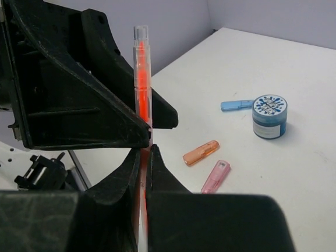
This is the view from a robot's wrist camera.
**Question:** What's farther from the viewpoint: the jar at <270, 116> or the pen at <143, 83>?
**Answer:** jar

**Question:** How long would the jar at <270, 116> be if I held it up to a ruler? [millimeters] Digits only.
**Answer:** 91

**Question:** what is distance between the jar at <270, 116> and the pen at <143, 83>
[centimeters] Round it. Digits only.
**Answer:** 38

